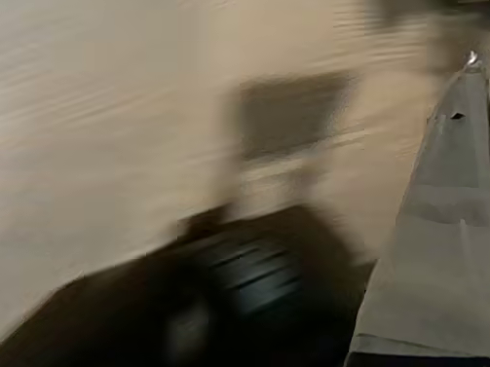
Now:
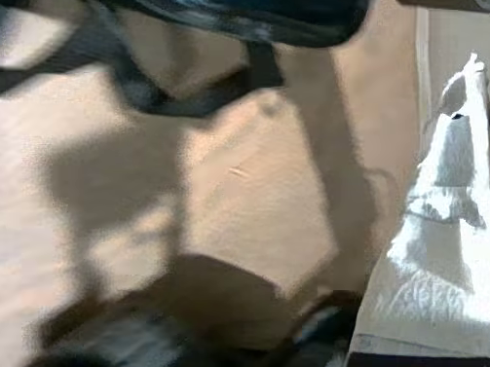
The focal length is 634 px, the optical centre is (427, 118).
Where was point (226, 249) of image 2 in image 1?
[346, 208]
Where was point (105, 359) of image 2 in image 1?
[224, 271]
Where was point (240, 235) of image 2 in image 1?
[354, 200]
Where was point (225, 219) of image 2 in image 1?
[349, 182]
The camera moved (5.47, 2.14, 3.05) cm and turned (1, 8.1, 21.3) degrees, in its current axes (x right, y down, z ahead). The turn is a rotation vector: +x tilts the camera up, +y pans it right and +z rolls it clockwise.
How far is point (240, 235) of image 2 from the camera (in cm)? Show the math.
In image 1: (354, 200)
Lens distortion: small
Without the rotation = (354, 200) rotated by (-1, -8.1, -21.3) degrees = (301, 251)
Parallax in x = 301 - 240 = 61 px
Pixels from centre = 301 - 427 = -126 px
Depth = (focal length * move right - pixels from centre * move ahead) / parallax = (634 * 5.47 - (-126) * 3.05) / 61 = (3467.98 - (-384.3)) / 61 = 3852.28 / 61 = 63.2 cm
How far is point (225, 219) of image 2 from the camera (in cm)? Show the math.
In image 1: (349, 182)
Lens distortion: small
Without the rotation = (349, 182) rotated by (-1, -8.1, -21.3) degrees = (289, 236)
Parallax in x = 289 - 225 = 64 px
Pixels from centre = 289 - 427 = -138 px
Depth = (focal length * move right - pixels from centre * move ahead) / parallax = (634 * 5.47 - (-138) * 3.05) / 64 = (3467.98 - (-420.9)) / 64 = 3888.88 / 64 = 60.8 cm
